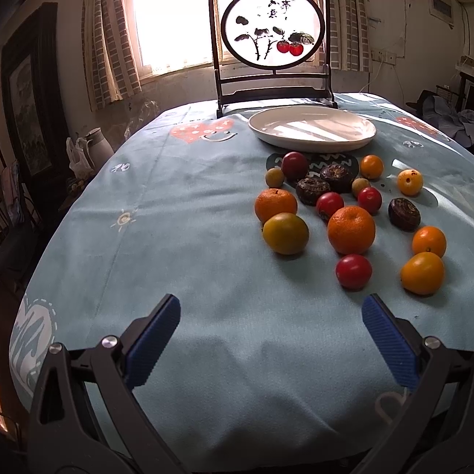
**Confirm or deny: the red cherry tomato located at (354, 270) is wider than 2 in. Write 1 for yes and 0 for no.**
0

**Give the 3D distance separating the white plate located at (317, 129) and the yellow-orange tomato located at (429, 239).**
Roughly 13.8 in.

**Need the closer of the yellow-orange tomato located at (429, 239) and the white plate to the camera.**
The yellow-orange tomato.

